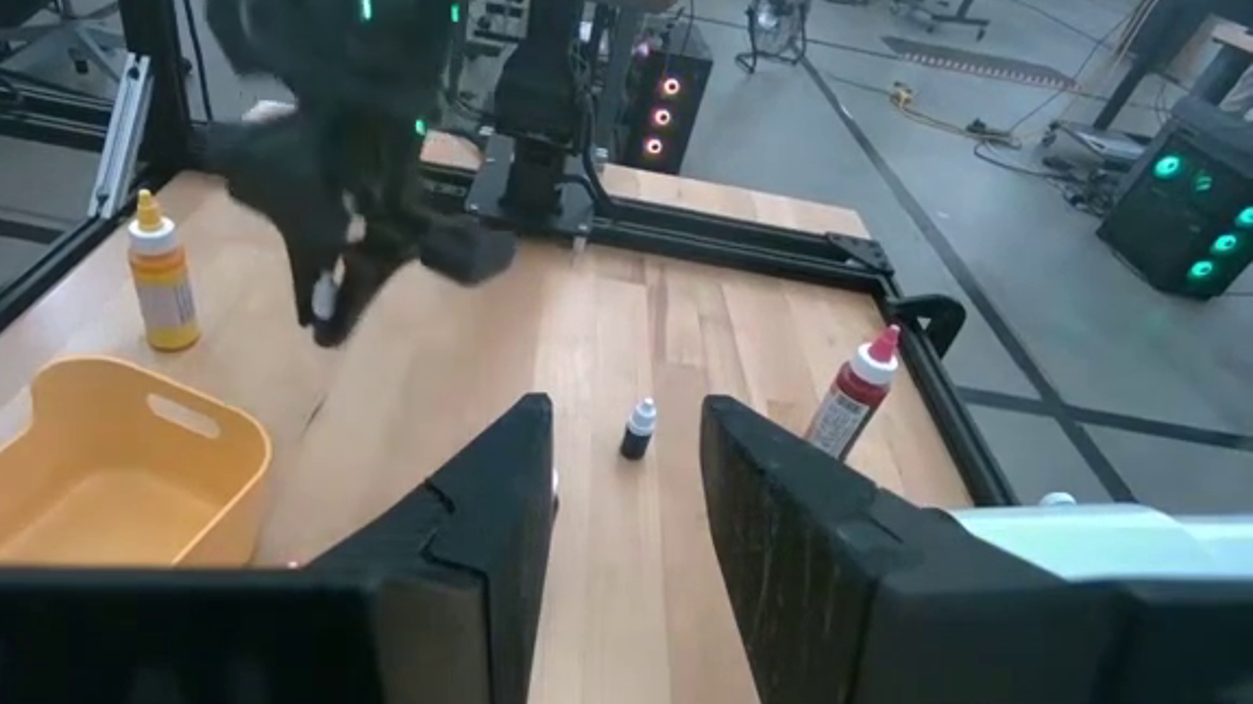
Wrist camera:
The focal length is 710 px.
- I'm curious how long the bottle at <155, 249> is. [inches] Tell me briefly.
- The object referred to as the bottle at <155, 249> is roughly 4.5 in long.
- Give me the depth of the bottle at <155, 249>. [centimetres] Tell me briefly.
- The z-distance from the camera to the bottle at <155, 249> is 45.8 cm.
